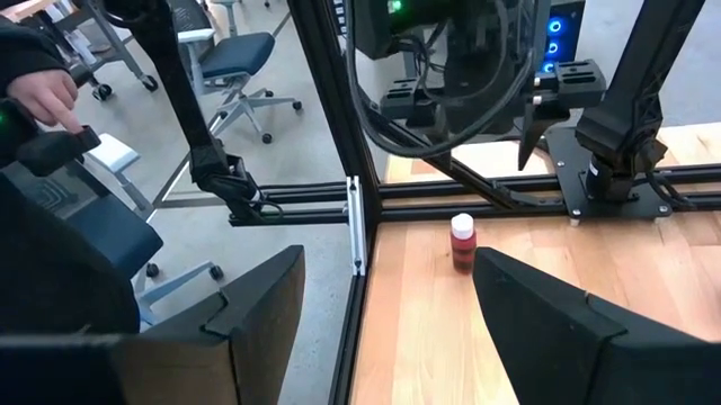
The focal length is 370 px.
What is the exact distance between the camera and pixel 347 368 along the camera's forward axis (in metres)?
0.469

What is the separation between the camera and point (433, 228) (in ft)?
1.951

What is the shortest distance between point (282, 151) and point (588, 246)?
82.50 inches

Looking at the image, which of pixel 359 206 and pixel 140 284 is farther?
pixel 140 284

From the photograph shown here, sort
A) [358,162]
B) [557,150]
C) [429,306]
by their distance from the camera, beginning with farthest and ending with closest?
[557,150] → [358,162] → [429,306]

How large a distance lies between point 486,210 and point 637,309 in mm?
226

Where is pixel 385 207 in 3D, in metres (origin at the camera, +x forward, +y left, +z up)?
(0.634, -0.047, -0.013)

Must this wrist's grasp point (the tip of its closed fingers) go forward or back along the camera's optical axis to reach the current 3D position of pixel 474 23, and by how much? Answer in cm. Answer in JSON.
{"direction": "forward", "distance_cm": 15.1}

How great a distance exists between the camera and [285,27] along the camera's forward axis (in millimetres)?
4120

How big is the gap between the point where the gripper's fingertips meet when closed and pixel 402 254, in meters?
0.475

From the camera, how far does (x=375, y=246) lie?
1.969ft

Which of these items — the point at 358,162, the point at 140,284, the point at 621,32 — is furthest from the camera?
the point at 621,32

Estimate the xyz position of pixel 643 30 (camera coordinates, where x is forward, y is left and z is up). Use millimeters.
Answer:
(378, -298, 177)

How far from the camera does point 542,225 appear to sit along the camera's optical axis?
0.550 metres

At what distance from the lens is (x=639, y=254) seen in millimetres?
482

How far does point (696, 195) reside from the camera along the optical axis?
50.3cm

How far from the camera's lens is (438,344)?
0.464 metres

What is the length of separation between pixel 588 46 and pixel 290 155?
6.835ft

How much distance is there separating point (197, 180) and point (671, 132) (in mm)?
805

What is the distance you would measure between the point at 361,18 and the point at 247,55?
2.285 meters

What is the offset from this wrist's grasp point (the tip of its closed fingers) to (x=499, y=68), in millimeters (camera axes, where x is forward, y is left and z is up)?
(149, -89, 112)

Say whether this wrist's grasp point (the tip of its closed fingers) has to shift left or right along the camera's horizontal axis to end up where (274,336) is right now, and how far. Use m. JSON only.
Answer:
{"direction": "left", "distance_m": 0.029}

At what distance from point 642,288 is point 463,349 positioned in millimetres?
236

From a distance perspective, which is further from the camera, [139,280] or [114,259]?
[139,280]

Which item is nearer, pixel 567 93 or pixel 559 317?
pixel 559 317

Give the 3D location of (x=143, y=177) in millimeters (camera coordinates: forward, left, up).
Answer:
(2601, 1539, 164)

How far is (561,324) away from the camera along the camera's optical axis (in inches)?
2.66
